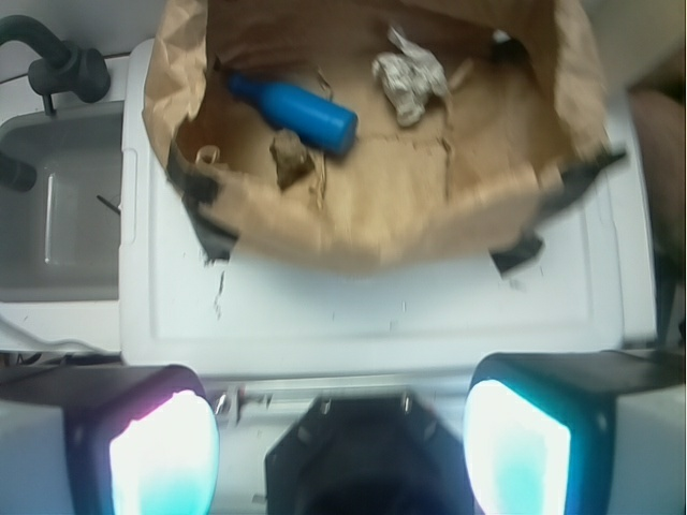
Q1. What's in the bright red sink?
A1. The sink is grey, not red.

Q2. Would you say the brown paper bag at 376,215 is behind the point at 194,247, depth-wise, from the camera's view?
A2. No.

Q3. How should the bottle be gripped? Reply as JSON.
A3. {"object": "bottle", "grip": "close the jaws across its body", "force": "gentle but firm"}

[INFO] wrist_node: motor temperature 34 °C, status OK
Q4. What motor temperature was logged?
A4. 34 °C

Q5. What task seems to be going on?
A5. Sorting or picking up small items

